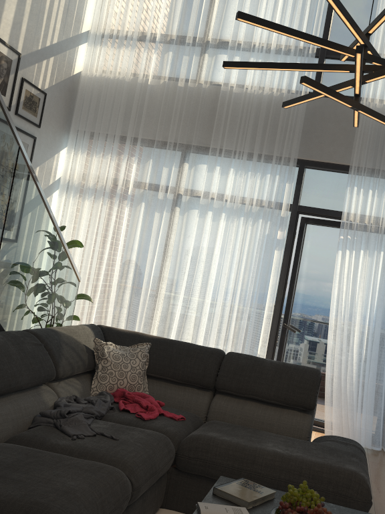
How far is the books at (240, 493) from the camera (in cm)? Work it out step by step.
Endpoints: (213, 492), (275, 493)
Physical size ≈ 26.4 cm
Apparent size = sqrt((275 - 213)^2 + (493 - 492)^2) = 62 px
Focal length ≈ 590 px
Distance from the camera = focal length * physical size / apparent size = 590 * 26.4 / 62 = 251.2 cm
